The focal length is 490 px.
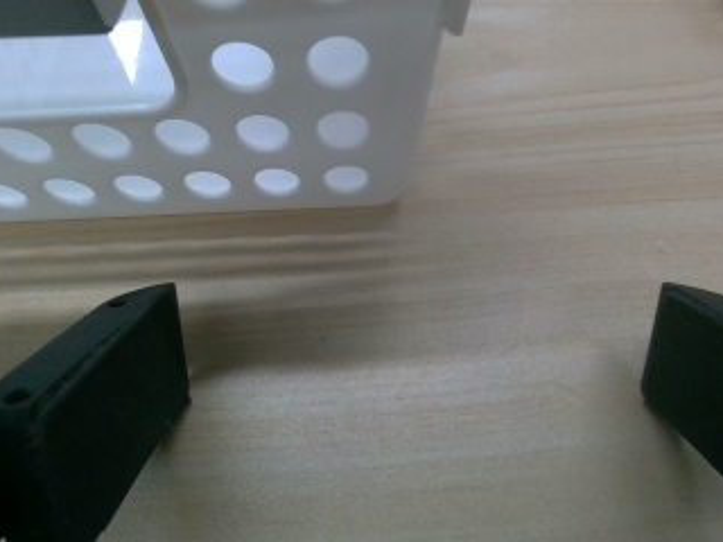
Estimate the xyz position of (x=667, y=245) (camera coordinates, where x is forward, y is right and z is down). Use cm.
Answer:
(11.3, 7.1, -0.6)

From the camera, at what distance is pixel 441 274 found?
0.109 m

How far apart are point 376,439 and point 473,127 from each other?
0.083 metres

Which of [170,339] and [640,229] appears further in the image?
[640,229]

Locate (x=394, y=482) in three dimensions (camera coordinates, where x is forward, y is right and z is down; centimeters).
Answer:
(9.0, 0.6, 3.9)

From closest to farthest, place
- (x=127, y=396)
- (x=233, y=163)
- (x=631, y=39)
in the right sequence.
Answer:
(x=127, y=396), (x=233, y=163), (x=631, y=39)

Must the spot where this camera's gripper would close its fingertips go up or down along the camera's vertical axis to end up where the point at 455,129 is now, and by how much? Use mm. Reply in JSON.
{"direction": "up", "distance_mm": 45}

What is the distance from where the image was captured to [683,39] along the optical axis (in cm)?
14.5

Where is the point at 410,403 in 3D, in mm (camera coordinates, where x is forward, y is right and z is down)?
(97, 10, 26)

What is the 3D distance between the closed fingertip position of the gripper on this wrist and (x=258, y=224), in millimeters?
39

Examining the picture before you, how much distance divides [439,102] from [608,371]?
0.261ft

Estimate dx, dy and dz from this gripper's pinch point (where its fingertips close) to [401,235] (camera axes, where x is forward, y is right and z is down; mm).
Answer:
(0, -1, -16)

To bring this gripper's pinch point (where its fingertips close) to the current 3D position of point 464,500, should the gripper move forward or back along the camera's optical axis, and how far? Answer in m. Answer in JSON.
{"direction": "back", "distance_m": 0.025}

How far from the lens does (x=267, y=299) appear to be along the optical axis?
107mm

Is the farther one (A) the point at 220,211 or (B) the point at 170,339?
(A) the point at 220,211

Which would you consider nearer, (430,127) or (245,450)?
(245,450)

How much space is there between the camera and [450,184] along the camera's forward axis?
0.395 feet

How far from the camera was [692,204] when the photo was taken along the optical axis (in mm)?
118

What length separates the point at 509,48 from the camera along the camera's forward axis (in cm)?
14.2

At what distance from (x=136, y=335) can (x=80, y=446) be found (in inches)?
0.68

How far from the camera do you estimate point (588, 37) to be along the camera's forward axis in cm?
14.5

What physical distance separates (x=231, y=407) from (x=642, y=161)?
0.376 ft

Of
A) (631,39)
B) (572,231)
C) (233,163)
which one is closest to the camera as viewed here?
(233,163)

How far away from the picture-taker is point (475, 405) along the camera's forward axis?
96 mm

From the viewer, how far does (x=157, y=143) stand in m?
0.086

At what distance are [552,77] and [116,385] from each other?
13.2 centimetres

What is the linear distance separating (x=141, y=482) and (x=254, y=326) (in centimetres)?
3.5
